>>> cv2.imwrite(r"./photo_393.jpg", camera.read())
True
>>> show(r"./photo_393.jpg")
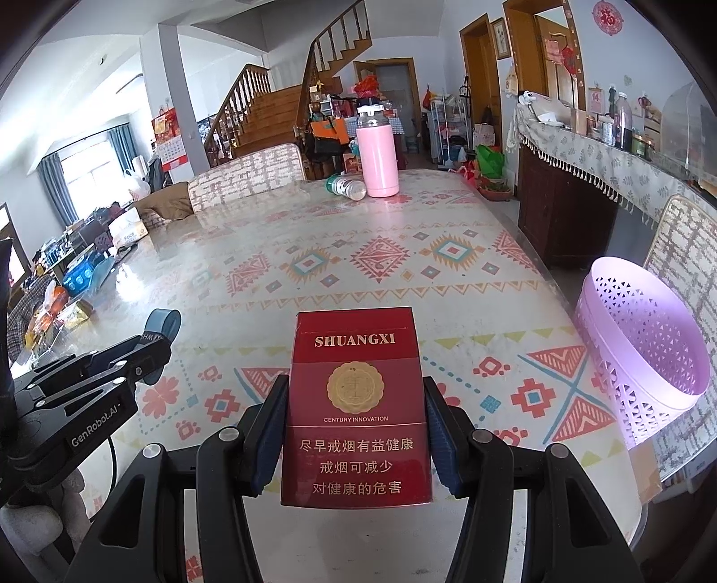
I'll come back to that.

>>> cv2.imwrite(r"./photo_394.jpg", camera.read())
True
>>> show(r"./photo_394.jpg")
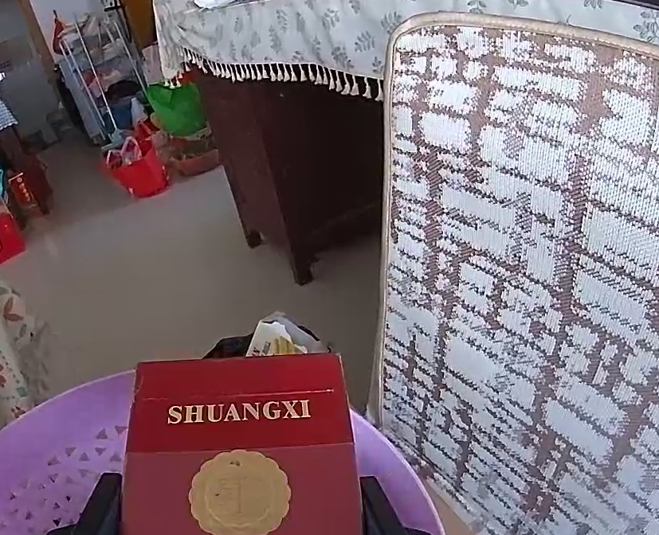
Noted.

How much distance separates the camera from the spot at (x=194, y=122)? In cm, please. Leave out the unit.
277.1
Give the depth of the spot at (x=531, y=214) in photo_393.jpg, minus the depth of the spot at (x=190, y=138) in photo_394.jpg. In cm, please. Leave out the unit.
-143.1
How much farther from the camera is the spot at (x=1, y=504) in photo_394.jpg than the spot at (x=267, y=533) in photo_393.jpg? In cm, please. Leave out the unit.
4.4
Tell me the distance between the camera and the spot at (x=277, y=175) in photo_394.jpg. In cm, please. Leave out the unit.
138.3
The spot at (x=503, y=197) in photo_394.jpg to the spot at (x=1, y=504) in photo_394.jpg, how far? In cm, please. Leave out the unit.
35.4
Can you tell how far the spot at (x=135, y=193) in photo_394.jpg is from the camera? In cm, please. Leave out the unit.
247.5
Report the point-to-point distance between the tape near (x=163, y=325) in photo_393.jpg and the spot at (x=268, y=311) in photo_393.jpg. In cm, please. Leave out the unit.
13.3
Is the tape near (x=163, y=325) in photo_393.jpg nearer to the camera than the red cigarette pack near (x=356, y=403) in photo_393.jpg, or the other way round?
red cigarette pack
